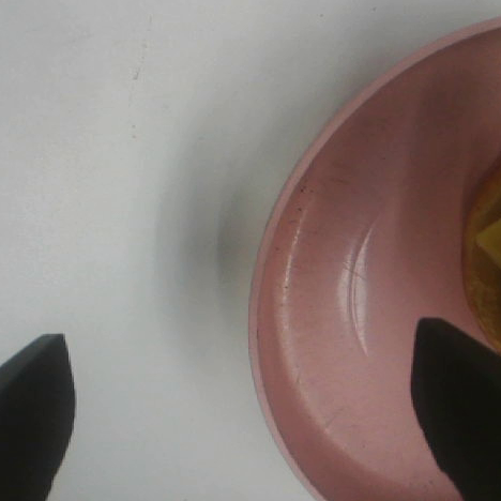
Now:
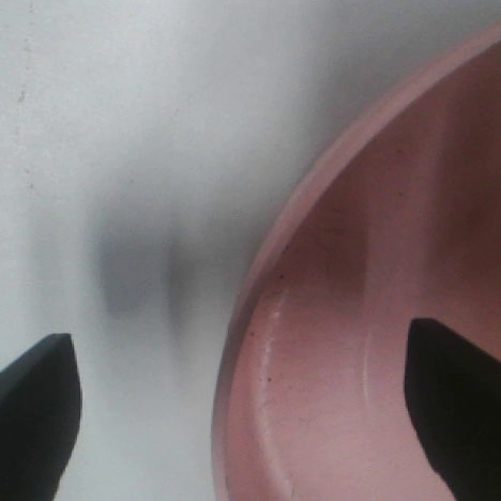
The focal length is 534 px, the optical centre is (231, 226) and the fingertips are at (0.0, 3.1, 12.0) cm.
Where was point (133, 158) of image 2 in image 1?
[204, 123]
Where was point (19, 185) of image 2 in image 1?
[127, 136]
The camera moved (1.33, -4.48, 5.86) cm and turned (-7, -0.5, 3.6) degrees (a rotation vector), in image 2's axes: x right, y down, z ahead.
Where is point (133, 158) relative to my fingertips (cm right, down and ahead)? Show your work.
In image 1: (204, 123)
Lens distortion: small
Corrected for the turn = (204, 123) rotated by (7, 0.5, -3.6) degrees = (199, 55)
Disparity in y = 55 - 158 = -103 px
Pixels from centre = 55 - 226 = -171 px
Depth = (focal length * move down - pixels from centre * move ahead) / disparity = (534 * (-4.48) - (-171) * 5.86) / (-103) = (-2392.32 - (-1002.06)) / (-103) = -1390.26 / (-103) = 13.5 cm
Right of the camera = (x - centre x) * depth / focal length = (133 - 231) * 13.5 / 534 = -2.5 cm
Down from the camera = (y - centre y) * depth / focal length = (158 - 226) * 13.5 / 534 = -1.7 cm
From the fingertips = (right, down, depth) - fingertips = (-2.5, -1.7, 13.5) - (0.0, 3.1, 12.0) = (-2.5, -4.8, 1.5) cm
Between the fingers? no
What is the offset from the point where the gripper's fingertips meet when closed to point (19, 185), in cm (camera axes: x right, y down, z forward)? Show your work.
In image 1: (127, 136)
Lens distortion: small
Corrected for the turn = (127, 136) rotated by (7, 0.5, -3.6) degrees = (121, 74)
Disparity in y = 74 - 185 = -111 px
Pixels from centre = 74 - 226 = -152 px
Depth = (focal length * move down - pixels from centre * move ahead) / disparity = (534 * (-4.48) - (-152) * 5.86) / (-111) = (-2392.32 - (-890.72)) / (-111) = -1501.6 / (-111) = 13.5 cm
Right of the camera = (x - centre x) * depth / focal length = (19 - 231) * 13.5 / 534 = -5.4 cm
Down from the camera = (y - centre y) * depth / focal length = (185 - 226) * 13.5 / 534 = -1.0 cm
From the fingertips = (right, down, depth) - fingertips = (-5.4, -1.0, 13.5) - (0.0, 3.1, 12.0) = (-5.4, -4.1, 1.5) cm
Between the fingers? no
